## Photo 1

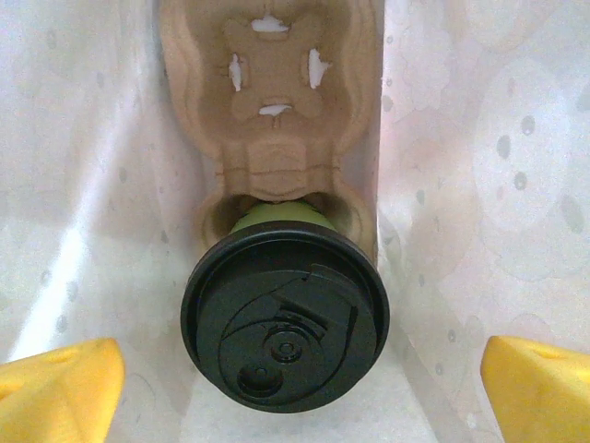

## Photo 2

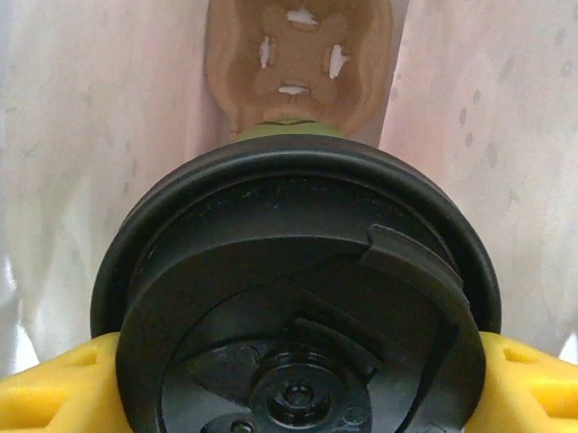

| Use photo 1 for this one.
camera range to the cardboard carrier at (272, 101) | 0.228 meters. |
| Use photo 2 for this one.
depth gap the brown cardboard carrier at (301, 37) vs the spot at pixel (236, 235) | 0.225 meters. |
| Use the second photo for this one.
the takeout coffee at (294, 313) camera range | 0.074 meters. |
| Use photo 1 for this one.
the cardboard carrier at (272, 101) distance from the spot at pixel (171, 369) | 0.162 meters. |
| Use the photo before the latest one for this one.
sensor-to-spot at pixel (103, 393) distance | 0.086 meters. |
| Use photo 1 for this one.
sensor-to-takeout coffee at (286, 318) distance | 0.140 meters. |
